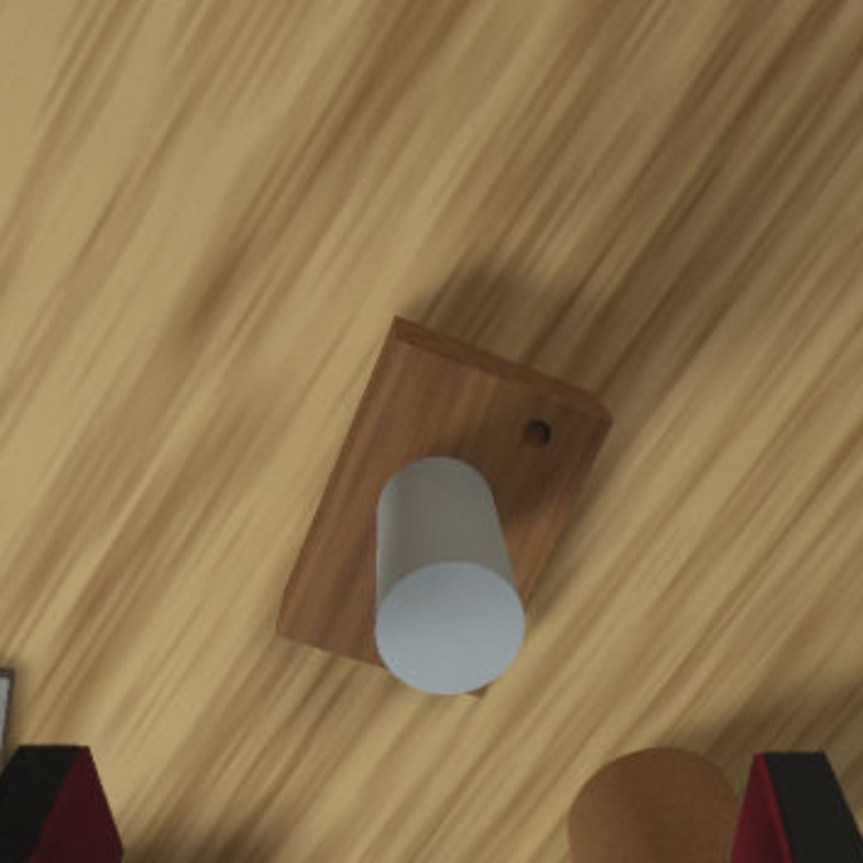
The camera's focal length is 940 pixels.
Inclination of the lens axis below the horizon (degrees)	71
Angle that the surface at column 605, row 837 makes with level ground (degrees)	89
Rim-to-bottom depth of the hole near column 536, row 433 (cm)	0.4
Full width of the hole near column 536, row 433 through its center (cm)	0.6
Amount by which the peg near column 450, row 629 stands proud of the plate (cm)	5.0
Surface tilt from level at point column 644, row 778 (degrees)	88
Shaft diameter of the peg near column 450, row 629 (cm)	2.6
